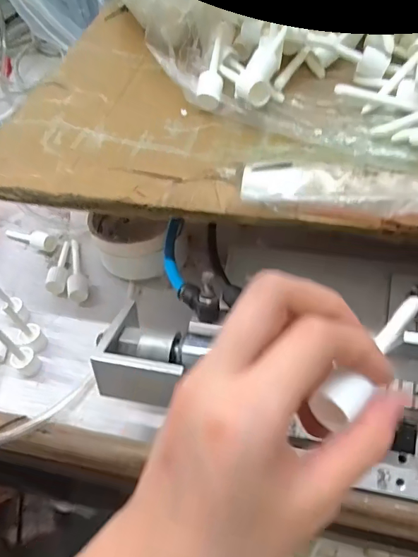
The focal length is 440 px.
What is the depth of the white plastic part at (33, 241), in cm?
45.3
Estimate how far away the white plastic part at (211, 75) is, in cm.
33.9
